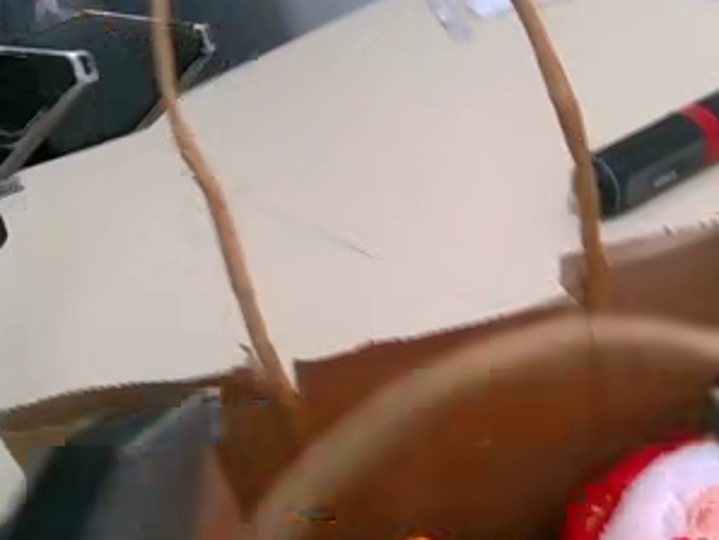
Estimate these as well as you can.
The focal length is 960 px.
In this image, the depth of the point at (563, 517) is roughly 281 mm.
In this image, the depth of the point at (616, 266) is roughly 242 mm.
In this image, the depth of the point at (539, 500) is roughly 279 mm.
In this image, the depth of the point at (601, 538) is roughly 252 mm.
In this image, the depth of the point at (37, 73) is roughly 180 mm.
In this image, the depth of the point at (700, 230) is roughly 245 mm.
